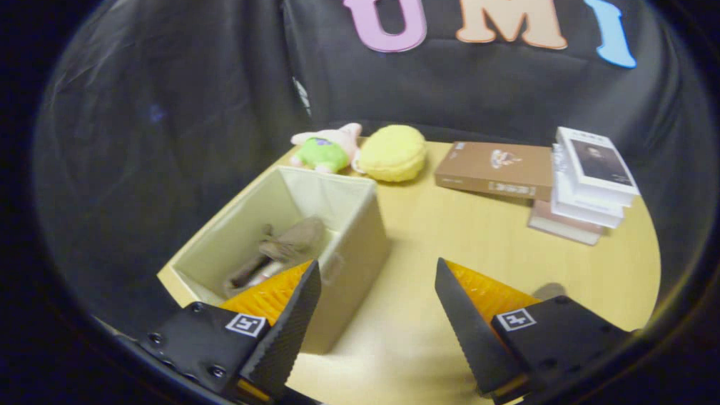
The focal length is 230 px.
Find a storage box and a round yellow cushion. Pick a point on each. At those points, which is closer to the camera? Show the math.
Storage box: pixel (499, 168), depth ≈ 46.6 cm
Round yellow cushion: pixel (392, 154), depth ≈ 52.3 cm
Depths: 46.6 < 52.3
Closer to the camera: storage box
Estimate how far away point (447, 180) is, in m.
0.514
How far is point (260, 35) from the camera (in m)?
0.709
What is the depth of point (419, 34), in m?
0.666
